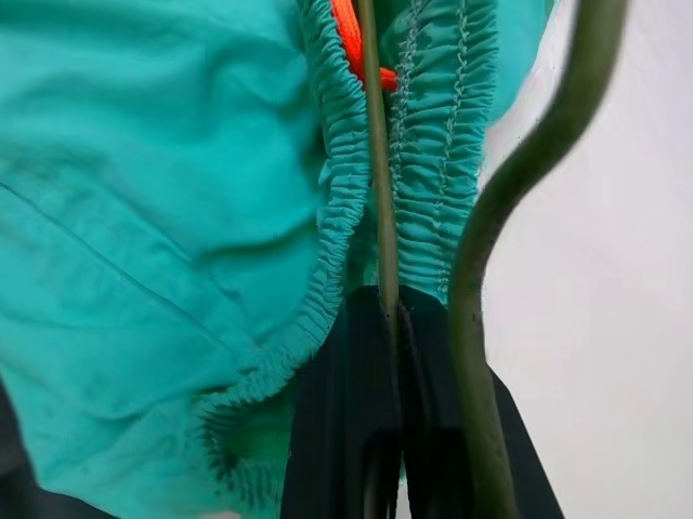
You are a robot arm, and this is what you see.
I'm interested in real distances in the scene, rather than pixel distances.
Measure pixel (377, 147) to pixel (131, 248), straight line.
7.7 centimeters
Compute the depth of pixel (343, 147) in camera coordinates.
10.5 centimeters
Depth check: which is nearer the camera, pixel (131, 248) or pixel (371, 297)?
Pixel (371, 297)
